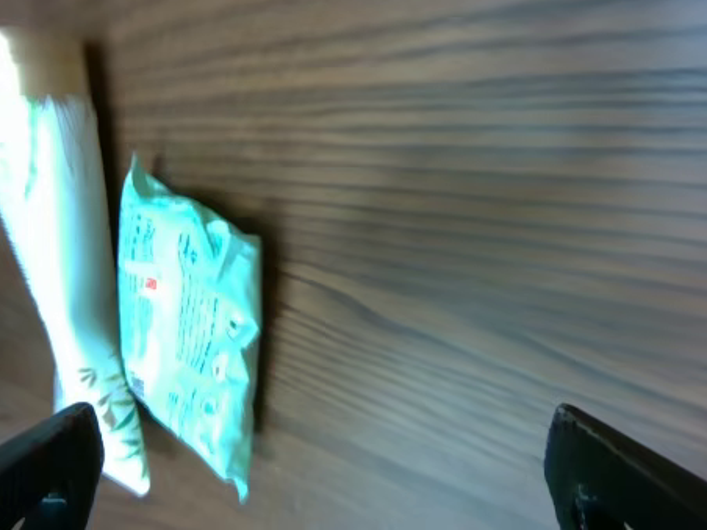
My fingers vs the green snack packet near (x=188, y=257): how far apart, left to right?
2.0 inches left
